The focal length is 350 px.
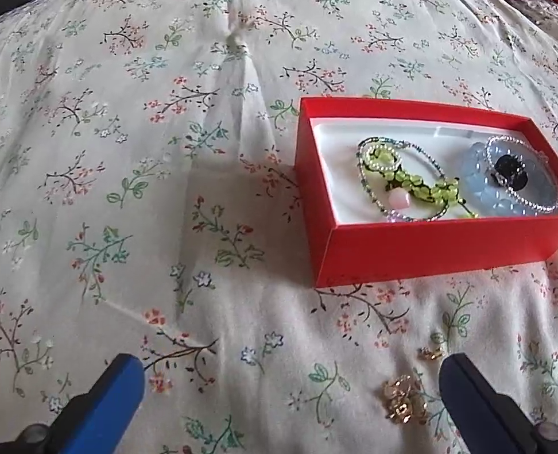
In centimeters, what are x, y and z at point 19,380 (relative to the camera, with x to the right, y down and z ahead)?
(-14.7, 8.1, 14.5)

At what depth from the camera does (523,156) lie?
7.90 inches

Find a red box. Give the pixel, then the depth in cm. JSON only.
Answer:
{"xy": [448, 247], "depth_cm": 16.6}

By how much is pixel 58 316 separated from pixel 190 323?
8.2 centimetres

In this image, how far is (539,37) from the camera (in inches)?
13.70

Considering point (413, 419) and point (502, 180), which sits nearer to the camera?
point (413, 419)

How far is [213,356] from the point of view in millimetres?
162

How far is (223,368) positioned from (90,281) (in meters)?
0.092

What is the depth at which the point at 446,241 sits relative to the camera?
0.161m

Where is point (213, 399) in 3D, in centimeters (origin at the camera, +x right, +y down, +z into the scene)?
(-3.2, 8.2, 15.3)

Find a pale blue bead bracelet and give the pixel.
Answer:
(487, 183)

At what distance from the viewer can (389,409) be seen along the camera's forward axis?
15.4cm

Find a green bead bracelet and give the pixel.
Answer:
[411, 180]

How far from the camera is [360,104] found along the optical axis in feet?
0.651

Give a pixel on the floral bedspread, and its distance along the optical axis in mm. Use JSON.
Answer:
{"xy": [131, 183], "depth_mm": 216}

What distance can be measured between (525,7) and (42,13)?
87.1cm

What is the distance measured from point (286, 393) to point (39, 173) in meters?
0.239

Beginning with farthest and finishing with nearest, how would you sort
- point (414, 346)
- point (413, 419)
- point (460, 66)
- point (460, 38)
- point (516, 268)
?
point (460, 38), point (460, 66), point (516, 268), point (414, 346), point (413, 419)

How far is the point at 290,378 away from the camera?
160 millimetres

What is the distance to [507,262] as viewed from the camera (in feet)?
0.636

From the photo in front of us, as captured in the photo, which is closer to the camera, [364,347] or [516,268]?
[364,347]
